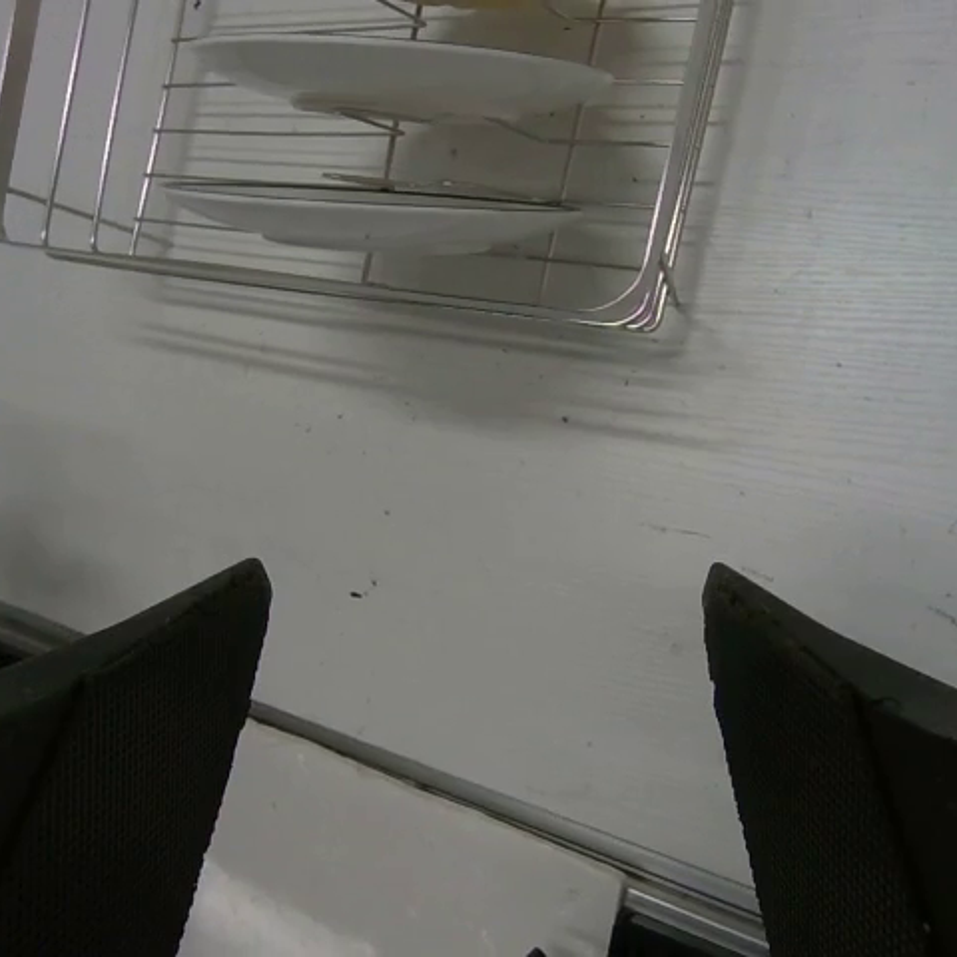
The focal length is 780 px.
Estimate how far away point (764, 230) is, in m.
0.37
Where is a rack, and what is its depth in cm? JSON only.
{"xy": [84, 150], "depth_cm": 57.1}
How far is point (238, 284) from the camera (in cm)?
50.6
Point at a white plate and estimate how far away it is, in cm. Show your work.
Pixel: (371, 74)
Endpoints: (200, 59), (595, 97)
Size in the image = sqrt((595 - 200)**2 + (97 - 59)**2) = 397 px
Actual size ~ 15.8 cm
Depth = focal length * actual size / size in the image = 780 * 15.8 / 397 = 31.0 cm
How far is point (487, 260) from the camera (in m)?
0.43
